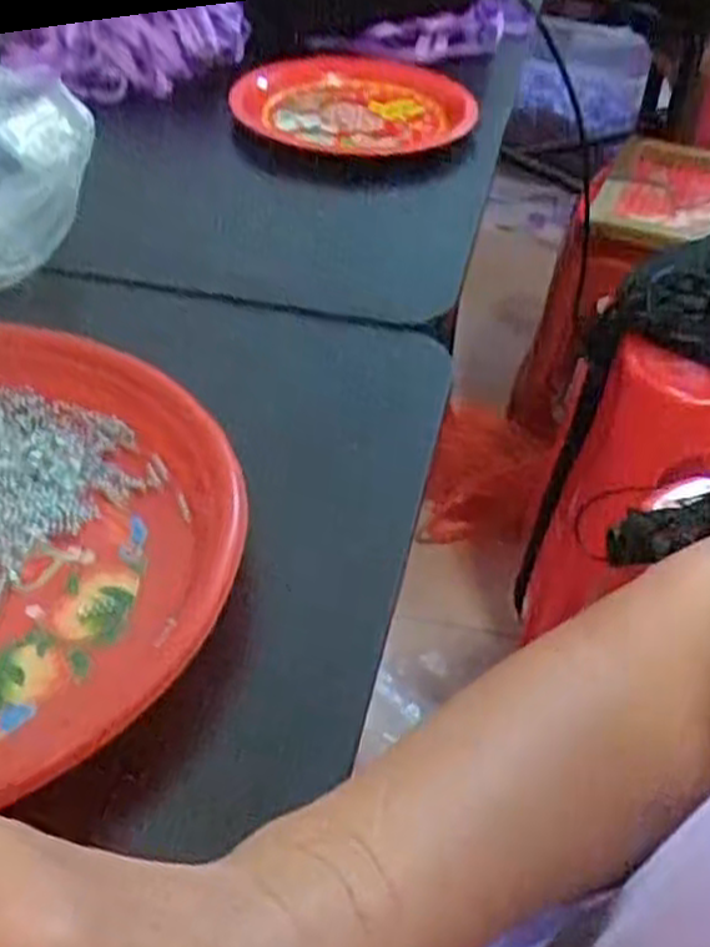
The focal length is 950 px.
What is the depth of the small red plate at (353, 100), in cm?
66.5
